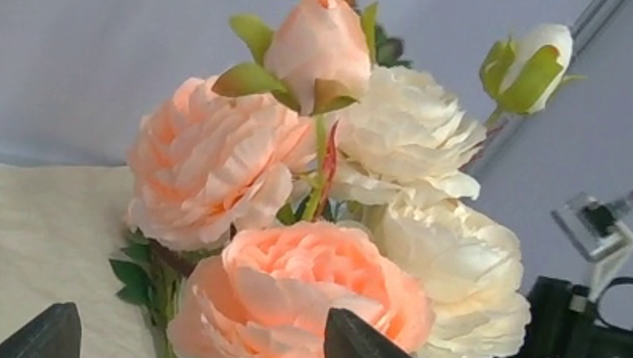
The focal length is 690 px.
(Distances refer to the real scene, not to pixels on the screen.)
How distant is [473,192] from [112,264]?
57.2 centimetres

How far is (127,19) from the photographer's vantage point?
2.535 feet

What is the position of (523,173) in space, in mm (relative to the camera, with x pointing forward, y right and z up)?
(1134, 317, 6)

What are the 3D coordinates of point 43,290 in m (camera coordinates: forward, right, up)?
(0.666, -0.279, -0.113)

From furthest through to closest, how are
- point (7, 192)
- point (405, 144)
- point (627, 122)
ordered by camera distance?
point (627, 122)
point (7, 192)
point (405, 144)

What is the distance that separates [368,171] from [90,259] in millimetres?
561

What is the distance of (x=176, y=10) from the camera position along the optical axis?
0.791 metres

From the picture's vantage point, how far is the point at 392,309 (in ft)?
0.615

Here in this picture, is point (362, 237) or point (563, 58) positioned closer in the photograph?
point (362, 237)

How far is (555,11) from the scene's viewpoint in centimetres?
104.3

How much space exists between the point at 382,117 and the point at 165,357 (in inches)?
20.10

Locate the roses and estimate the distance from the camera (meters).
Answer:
(304, 299), 0.175 meters

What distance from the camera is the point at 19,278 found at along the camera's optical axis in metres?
0.661

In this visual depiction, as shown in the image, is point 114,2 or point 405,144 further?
point 114,2

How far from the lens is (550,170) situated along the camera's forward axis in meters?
1.099

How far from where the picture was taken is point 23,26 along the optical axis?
0.726 m

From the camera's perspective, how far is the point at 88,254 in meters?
0.739

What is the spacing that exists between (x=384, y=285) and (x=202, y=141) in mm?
66
